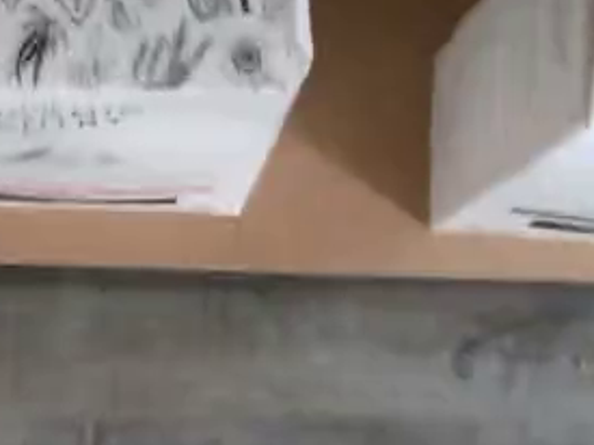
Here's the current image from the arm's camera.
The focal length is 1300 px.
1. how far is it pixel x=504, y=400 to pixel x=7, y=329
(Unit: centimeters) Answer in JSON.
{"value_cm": 20.7}
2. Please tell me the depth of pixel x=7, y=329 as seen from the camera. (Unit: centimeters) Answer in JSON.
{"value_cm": 52.8}
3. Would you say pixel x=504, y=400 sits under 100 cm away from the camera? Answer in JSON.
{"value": true}
